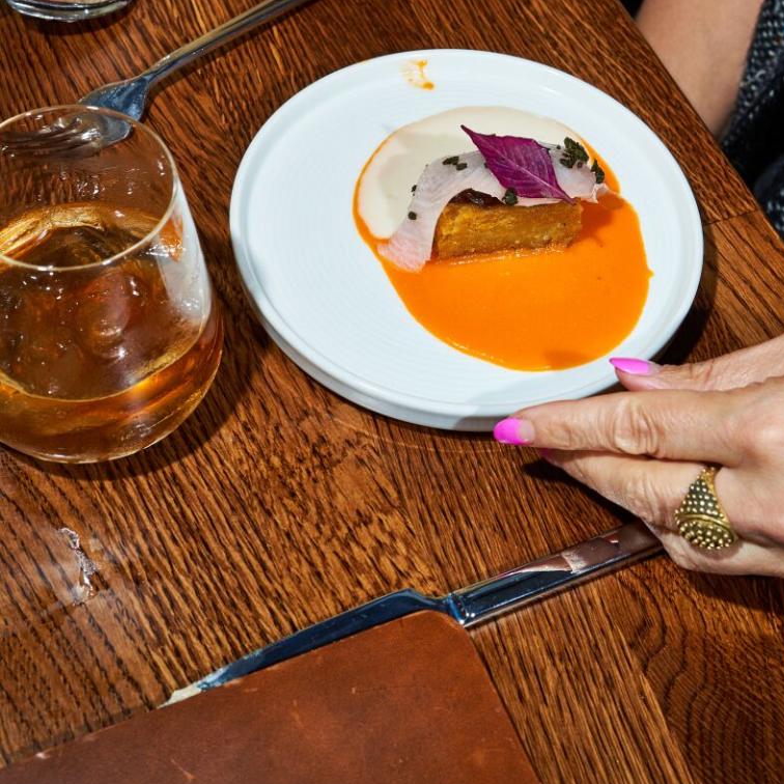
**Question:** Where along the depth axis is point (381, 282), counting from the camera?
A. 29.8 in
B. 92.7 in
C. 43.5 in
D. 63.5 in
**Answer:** A

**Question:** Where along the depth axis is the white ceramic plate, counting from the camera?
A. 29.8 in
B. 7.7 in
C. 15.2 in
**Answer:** A

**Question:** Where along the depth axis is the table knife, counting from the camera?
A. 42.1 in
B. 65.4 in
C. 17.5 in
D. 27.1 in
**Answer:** D

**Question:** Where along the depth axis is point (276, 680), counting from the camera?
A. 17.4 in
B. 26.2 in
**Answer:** B

